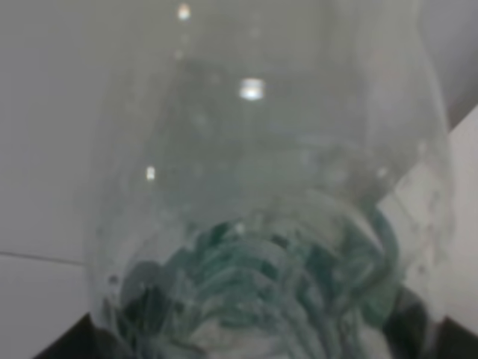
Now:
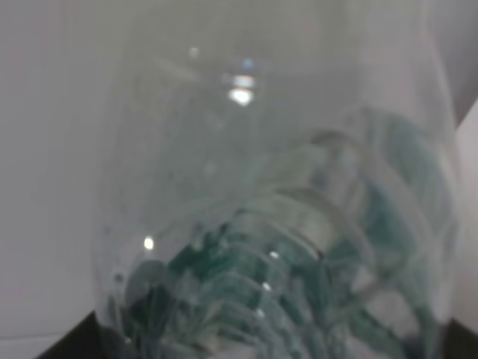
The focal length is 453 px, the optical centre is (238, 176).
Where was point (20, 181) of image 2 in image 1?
[46, 71]
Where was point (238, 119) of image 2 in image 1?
[270, 72]
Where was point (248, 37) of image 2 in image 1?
out of view
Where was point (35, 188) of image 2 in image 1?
[58, 84]
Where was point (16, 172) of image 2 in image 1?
[45, 59]
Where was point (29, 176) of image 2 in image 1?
[57, 68]
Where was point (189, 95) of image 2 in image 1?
[229, 35]
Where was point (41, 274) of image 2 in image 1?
[34, 179]
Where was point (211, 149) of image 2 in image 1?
[237, 95]
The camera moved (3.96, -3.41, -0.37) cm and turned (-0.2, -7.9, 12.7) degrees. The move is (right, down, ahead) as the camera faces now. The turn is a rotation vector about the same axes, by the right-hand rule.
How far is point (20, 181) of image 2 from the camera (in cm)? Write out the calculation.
Same point in image 1: (46, 71)
Lens distortion: small
Without the rotation = (46, 71) rotated by (0.2, 7.9, -12.7) degrees = (98, 111)
Shift in x = 98 - 20 = 78 px
Pixels from centre = 98 - 238 = -140 px
Depth = (focal length · move right - pixels from centre · move ahead) / shift = (453 · 3.96 - (-140) · (-0.37)) / 78 = (1793.88 - 51.8) / 78 = 1742.08 / 78 = 22.3 cm
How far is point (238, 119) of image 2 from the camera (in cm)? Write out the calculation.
Same point in image 1: (270, 72)
Lens distortion: small
Without the rotation = (270, 72) rotated by (0.2, 7.9, -12.7) degrees = (309, 57)
Shift in x = 309 - 238 = 71 px
Pixels from centre = 309 - 238 = 71 px
Depth = (focal length · move right - pixels from centre · move ahead) / shift = (453 · 3.96 - 71 · (-0.37)) / 71 = (1793.88 - (-26.27)) / 71 = 1820.15 / 71 = 25.6 cm
